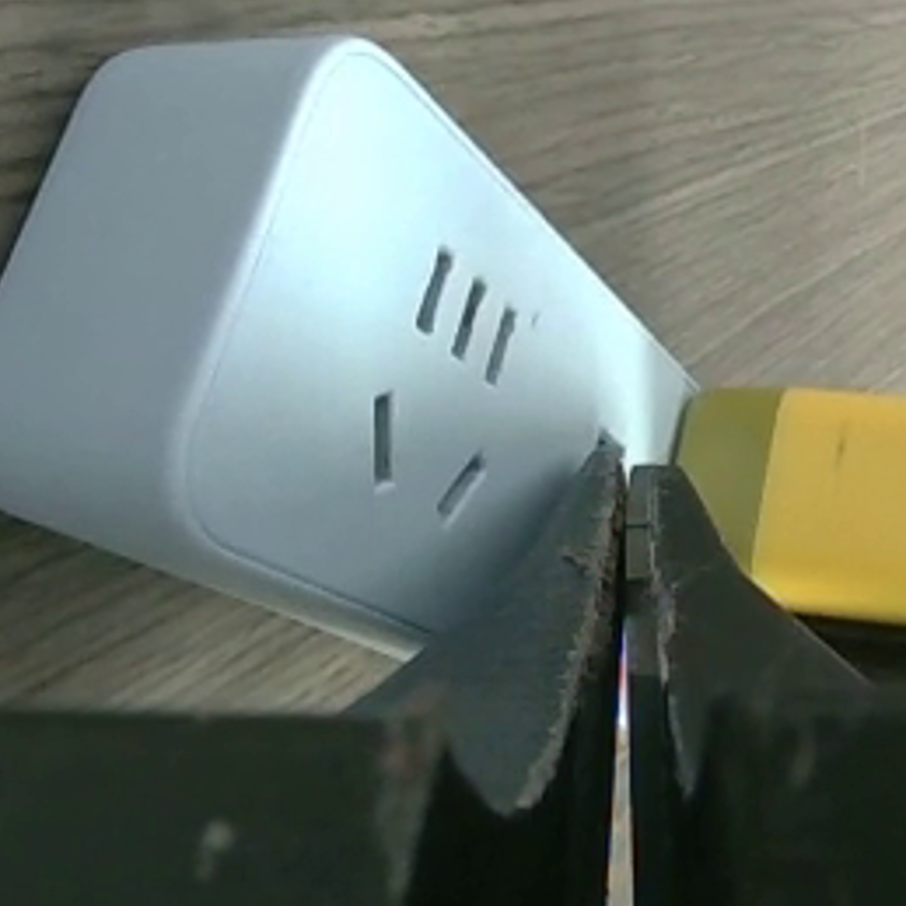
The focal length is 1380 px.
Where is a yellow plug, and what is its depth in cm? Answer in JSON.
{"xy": [900, 512], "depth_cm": 15.8}
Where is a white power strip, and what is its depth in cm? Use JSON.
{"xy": [292, 358], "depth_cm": 10.6}
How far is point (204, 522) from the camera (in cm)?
9.9
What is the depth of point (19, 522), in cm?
11.9
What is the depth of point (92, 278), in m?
0.104
